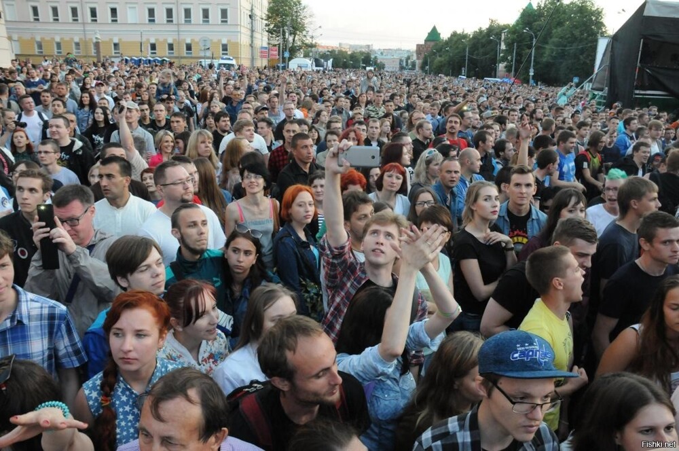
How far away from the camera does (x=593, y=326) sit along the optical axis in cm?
394

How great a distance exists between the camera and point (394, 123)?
1188 centimetres

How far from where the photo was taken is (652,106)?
15961 mm

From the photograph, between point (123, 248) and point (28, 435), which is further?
point (123, 248)

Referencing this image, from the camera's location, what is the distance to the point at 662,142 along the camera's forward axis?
37.2 feet

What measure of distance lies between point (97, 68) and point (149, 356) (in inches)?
1017

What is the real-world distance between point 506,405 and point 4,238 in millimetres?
2580

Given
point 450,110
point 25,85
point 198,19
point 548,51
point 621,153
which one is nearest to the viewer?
point 621,153

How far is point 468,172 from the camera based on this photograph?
255 inches

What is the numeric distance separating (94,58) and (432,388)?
82134 mm

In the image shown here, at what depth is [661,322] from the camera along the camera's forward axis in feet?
9.54

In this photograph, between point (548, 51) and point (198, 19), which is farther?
point (198, 19)

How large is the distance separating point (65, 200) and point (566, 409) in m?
3.46

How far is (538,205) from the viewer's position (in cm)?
617

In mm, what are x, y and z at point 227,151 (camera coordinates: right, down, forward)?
(-1387, -915, 6613)

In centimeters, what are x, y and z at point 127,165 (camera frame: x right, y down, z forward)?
(-187, -53, 470)

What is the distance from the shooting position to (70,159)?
22.6 feet

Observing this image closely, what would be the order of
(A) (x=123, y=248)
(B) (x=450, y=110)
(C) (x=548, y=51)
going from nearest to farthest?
(A) (x=123, y=248) < (B) (x=450, y=110) < (C) (x=548, y=51)

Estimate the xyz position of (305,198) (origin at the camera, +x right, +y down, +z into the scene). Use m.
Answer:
(-0.28, -0.22, 4.39)

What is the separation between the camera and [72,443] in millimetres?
2117

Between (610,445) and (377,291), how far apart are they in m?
1.22

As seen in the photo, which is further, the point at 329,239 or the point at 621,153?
the point at 621,153

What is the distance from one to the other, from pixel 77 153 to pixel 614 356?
6.61 metres
